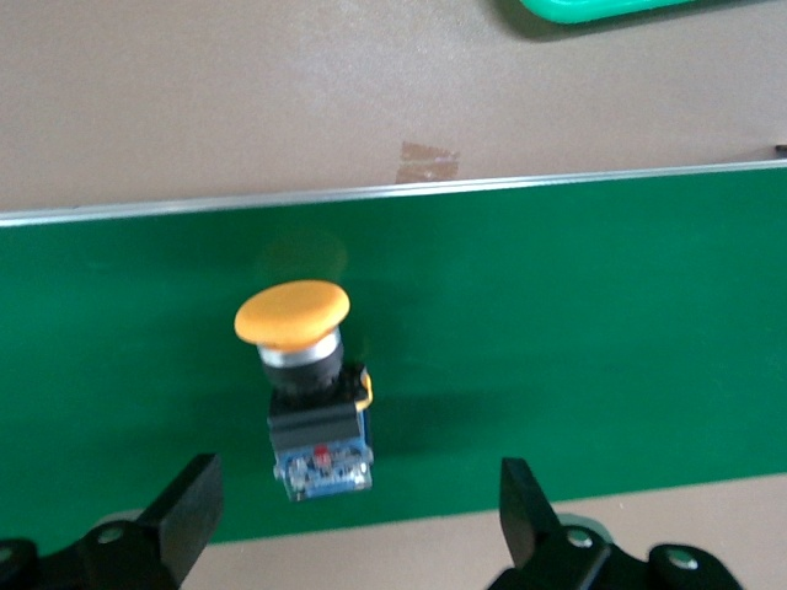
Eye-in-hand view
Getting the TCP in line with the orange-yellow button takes 0.02 m to the left and 0.05 m up.
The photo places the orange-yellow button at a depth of 0.16 m.
